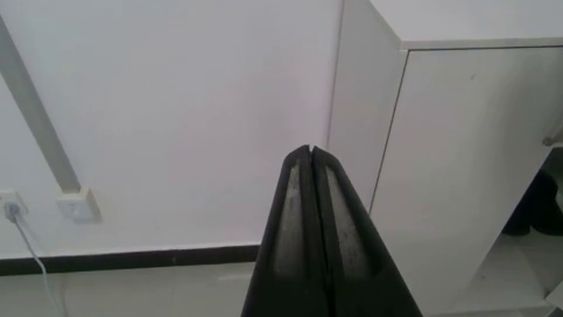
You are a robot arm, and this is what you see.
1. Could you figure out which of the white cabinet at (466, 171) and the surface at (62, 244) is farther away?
Measured from the camera, the farther of the white cabinet at (466, 171) and the surface at (62, 244) is the surface at (62, 244).
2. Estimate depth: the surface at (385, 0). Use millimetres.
In this image, the depth of the surface at (385, 0) is roughly 446 mm.
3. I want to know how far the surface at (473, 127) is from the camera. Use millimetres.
The estimated depth of the surface at (473, 127) from the camera is 432 mm.
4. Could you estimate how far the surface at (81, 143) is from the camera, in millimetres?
The surface at (81, 143) sits 675 mm from the camera.
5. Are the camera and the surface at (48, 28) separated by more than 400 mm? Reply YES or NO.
YES
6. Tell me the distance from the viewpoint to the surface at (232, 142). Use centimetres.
The surface at (232, 142) sits 71.1 cm from the camera.
